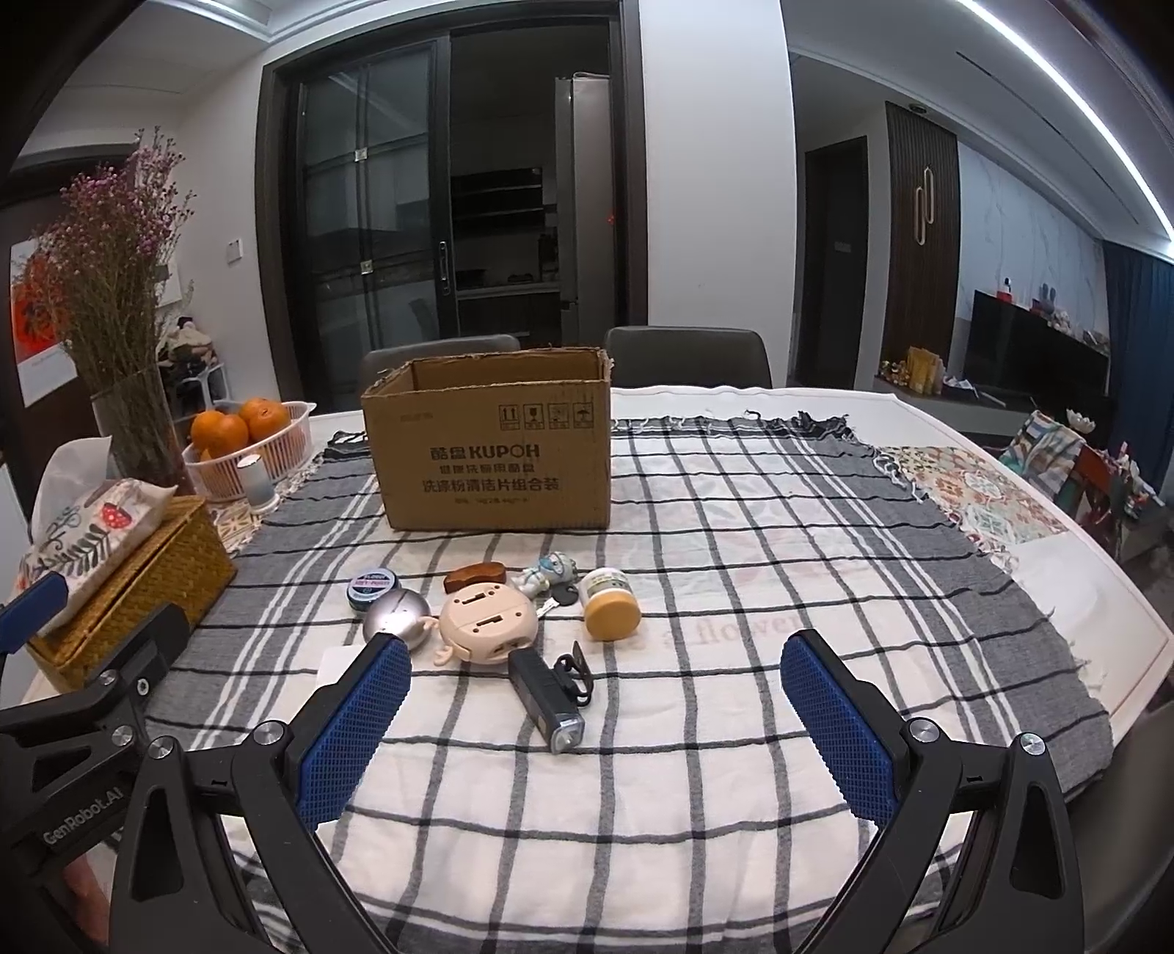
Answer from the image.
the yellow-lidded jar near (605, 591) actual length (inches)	2.1
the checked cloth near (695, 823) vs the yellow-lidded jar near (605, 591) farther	yellow-lidded jar
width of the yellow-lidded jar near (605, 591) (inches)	1.5
